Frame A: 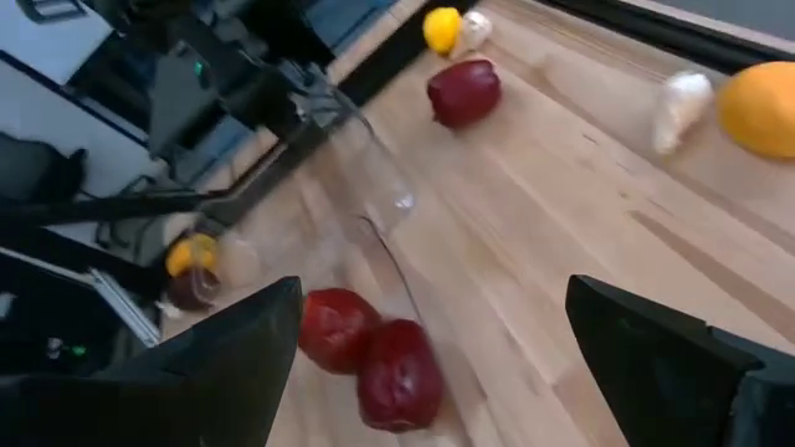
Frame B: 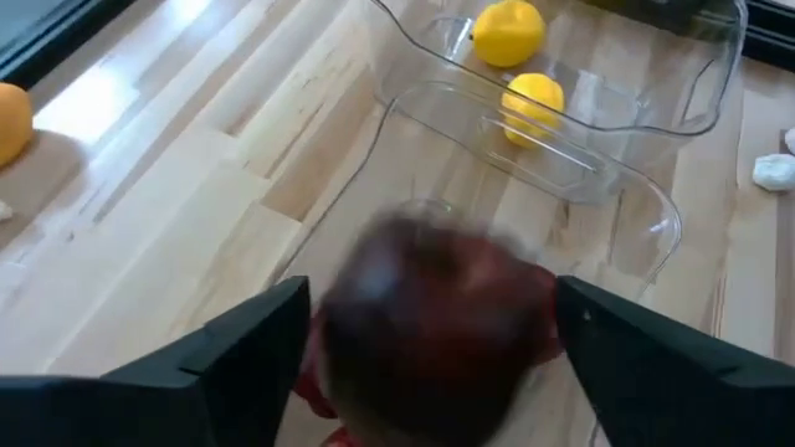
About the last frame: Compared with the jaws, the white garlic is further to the right in the image.
